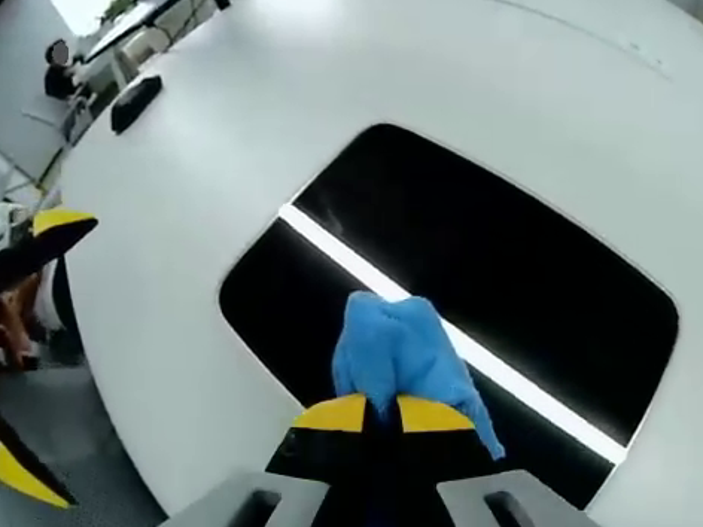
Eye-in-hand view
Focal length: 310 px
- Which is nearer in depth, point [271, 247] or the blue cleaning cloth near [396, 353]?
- the blue cleaning cloth near [396, 353]
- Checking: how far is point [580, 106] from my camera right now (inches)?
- 6.6 inches
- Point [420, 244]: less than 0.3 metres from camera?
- yes
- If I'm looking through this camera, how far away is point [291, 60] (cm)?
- 26.6 centimetres
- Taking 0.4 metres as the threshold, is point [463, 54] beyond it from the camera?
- no
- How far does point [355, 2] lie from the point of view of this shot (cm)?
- 30.6 centimetres
